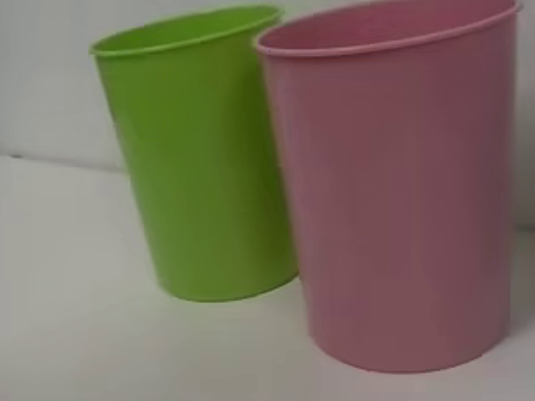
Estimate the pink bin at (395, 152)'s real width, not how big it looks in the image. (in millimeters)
Roughly 140 millimeters.
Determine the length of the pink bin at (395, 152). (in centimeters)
Roughly 26.5 centimeters at its longest.
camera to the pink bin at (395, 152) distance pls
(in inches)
Close to 15.5 inches.
